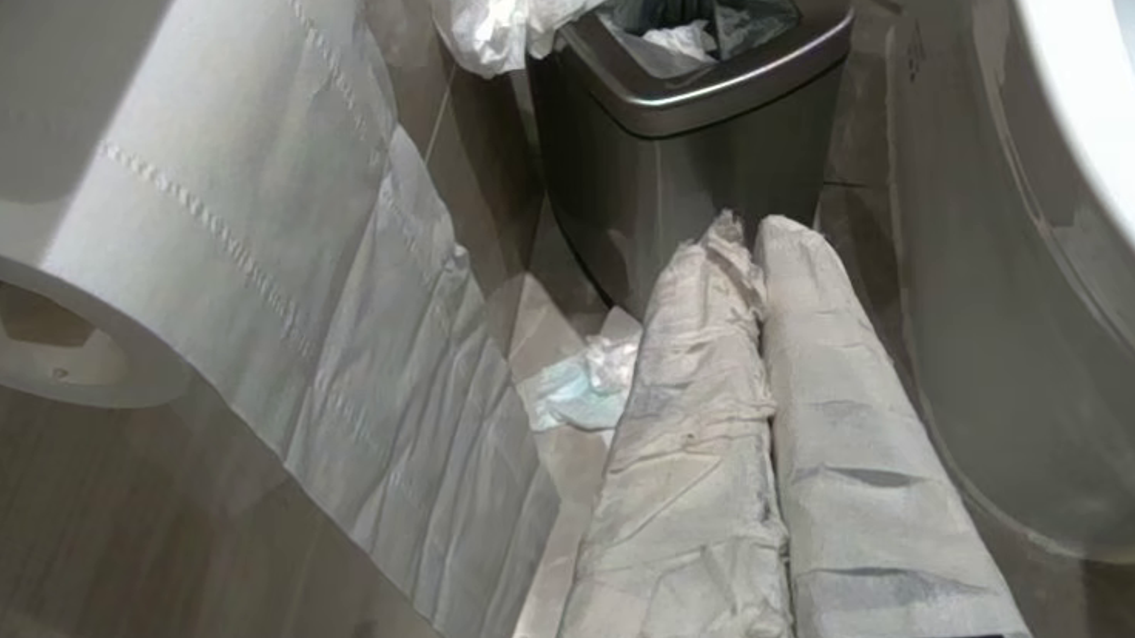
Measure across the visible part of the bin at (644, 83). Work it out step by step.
Real size ≈ 22.0 cm
Endpoints: (532, 99), (845, 55)
Size in the image = √((845 − 532)² + (99 − 55)²) = 316 px
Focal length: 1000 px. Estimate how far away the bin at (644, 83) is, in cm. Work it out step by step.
Distance from the camera = focal length × real size ÷ size in the image = 1000 × 22.0 ÷ 316 = 69.6 cm
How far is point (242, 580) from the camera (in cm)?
42.8
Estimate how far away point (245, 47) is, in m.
0.198
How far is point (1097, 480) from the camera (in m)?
0.628
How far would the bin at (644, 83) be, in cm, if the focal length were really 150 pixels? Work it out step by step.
Distance from the camera = focal length × real size ÷ size in the image = 150 × 22.0 ÷ 316 = 10.4 cm
